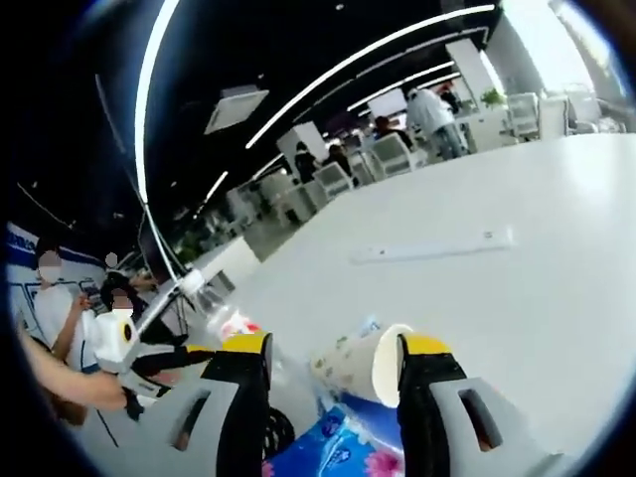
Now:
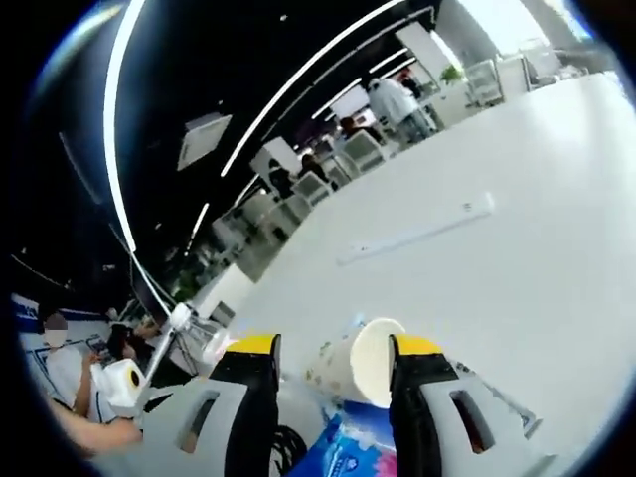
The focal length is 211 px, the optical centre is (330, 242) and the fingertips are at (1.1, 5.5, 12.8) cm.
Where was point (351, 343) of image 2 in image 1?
[375, 342]
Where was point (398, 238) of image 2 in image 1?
[417, 250]
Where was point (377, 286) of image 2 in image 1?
[390, 292]
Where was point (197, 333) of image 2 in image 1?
[196, 298]
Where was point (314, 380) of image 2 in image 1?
[325, 370]
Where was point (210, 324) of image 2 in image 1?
[212, 292]
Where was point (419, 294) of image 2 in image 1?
[431, 308]
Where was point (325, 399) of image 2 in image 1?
[324, 390]
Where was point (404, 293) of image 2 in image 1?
[417, 304]
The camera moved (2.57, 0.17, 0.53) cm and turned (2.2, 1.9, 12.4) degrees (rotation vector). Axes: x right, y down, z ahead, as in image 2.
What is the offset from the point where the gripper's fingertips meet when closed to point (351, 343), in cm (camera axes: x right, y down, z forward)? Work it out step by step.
In image 1: (375, 342)
Lens distortion: too large to triangulate
Depth ≈ 12.1 cm
Right of the camera ≈ 1.3 cm
Down from the camera ≈ 6.3 cm
Offset = (right, down, depth) - fingertips = (1.3, 6.3, 12.1) - (1.1, 5.5, 12.8) = (0.2, 0.8, -0.7) cm
Between the fingers? yes
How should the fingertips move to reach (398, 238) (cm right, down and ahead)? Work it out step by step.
In image 1: (417, 250)
Lens distortion: too large to triangulate
Depth ≈ 34.3 cm
Right of the camera ≈ 11.6 cm
Down from the camera ≈ -0.8 cm
Offset = (right, down, depth) - fingertips = (11.6, -0.8, 34.3) - (1.1, 5.5, 12.8) = (10.5, -6.3, 21.5) cm
Between the fingers? no
